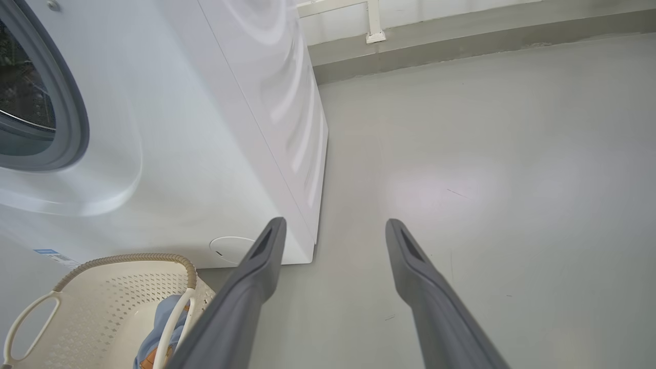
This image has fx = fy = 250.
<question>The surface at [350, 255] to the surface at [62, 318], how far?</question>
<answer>48.5 cm</answer>
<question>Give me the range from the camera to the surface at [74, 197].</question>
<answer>35.8 cm</answer>
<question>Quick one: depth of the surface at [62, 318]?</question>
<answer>38.0 cm</answer>
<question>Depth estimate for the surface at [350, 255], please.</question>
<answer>43.1 cm</answer>
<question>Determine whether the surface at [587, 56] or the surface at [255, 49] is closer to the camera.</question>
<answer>The surface at [255, 49]</answer>
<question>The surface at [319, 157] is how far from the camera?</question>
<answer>55.0 cm</answer>
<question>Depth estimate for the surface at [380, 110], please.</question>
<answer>71.0 cm</answer>
